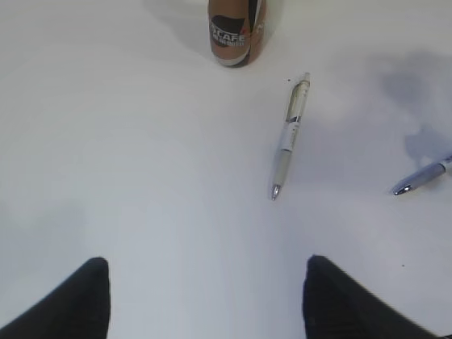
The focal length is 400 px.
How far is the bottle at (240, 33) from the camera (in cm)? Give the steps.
Actual size: about 5.4 cm
Opposite edges: (210, 33), (263, 33)
Size in pixels = 263 - 210 = 53 px
Depth = focal length * actual size / size in pixels = 400 * 5.4 / 53 = 40.8 cm
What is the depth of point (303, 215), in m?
0.40
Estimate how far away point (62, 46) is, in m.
0.47
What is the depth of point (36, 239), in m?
0.42
